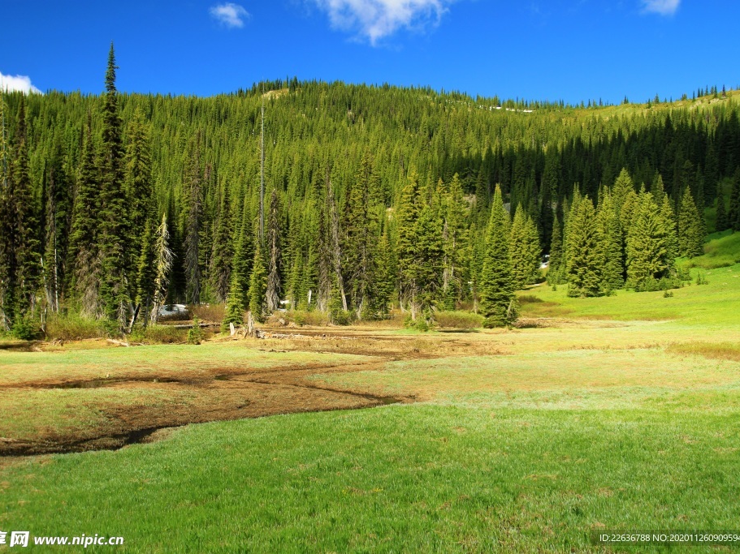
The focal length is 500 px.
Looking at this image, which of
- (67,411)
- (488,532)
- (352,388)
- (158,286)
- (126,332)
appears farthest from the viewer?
(158,286)

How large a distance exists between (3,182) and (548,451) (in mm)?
55100

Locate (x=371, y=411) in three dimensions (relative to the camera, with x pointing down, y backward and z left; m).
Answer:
(5.23, -19.25, -0.06)

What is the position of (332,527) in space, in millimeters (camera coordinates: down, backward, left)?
(4263, -8426, 634)

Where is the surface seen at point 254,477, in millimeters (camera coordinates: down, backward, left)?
(4568, -11285, 2623)

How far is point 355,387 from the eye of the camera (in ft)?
87.4

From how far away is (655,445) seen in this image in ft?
42.3

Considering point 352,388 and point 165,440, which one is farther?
point 352,388

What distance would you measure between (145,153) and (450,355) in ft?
130

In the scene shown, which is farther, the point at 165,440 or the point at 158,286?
the point at 158,286

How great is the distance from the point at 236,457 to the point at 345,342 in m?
34.8

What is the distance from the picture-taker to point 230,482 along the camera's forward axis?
10994 millimetres

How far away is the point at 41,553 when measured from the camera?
7.81m

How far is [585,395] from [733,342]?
22.8 m

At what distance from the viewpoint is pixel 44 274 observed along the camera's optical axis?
58.7m

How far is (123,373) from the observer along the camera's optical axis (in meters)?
28.3

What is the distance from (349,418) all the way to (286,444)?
4028mm

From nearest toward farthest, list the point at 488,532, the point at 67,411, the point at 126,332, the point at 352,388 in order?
the point at 488,532
the point at 67,411
the point at 352,388
the point at 126,332

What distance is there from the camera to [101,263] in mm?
45777

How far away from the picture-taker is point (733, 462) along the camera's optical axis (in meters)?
11.1

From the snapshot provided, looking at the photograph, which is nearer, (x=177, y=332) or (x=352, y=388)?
(x=352, y=388)

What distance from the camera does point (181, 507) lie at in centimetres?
949

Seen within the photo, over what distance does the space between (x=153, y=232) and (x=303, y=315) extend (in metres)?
24.3
